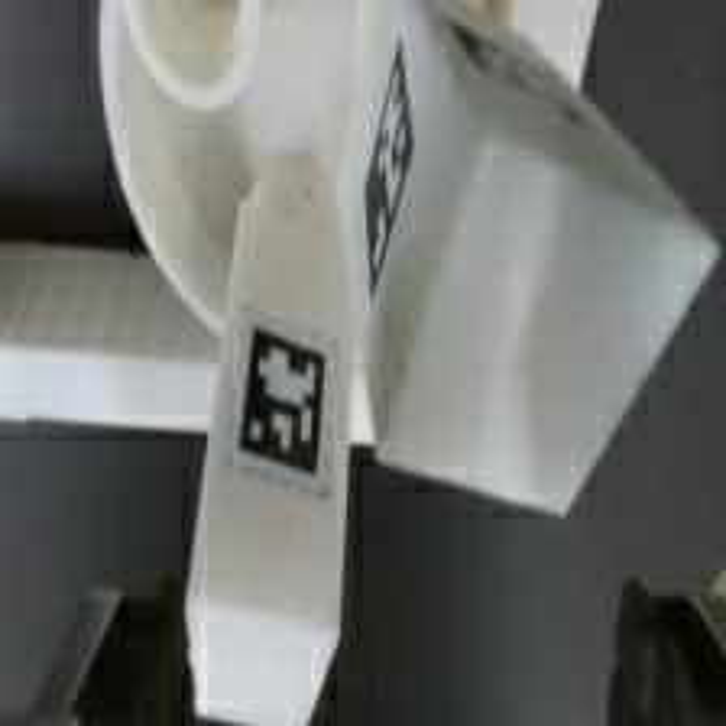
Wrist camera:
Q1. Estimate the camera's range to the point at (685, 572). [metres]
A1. I'd say 0.285 metres.

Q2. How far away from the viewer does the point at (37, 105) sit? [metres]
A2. I'd say 0.167 metres.

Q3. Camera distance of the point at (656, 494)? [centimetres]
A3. 25.6 centimetres.

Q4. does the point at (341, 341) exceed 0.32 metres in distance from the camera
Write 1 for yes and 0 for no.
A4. 0

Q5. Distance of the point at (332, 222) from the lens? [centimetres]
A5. 16.2 centimetres, roughly.

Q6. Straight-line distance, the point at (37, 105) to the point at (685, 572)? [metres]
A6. Best guess: 0.328 metres.

